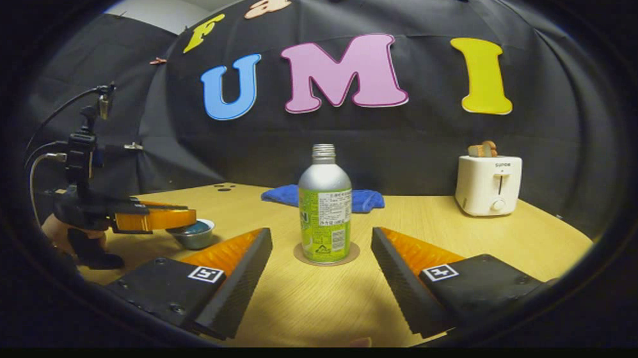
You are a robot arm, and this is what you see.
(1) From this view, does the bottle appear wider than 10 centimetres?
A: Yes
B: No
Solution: B
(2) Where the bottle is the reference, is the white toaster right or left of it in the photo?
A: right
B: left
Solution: A
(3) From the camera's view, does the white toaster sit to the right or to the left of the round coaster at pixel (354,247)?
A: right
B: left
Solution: A
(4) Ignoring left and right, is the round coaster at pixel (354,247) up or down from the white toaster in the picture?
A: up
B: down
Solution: B
